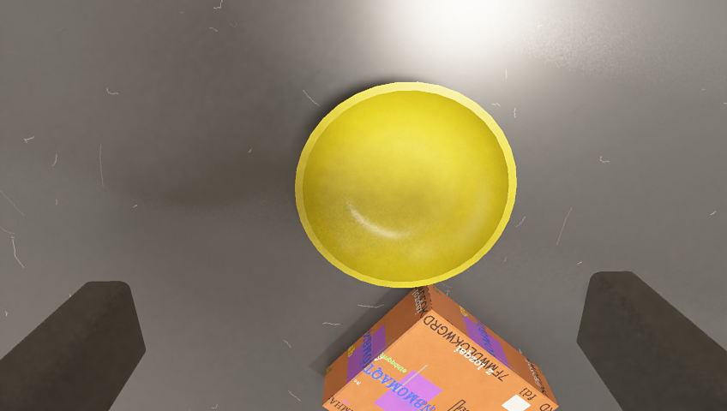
| depth of the bowl @ [405, 184] | 0.195 m. |
| the box @ [434, 364] distance from viewpoint | 0.207 m. |
| further back: the spot at [221, 202] or the spot at [563, 405] | The spot at [563, 405]. |
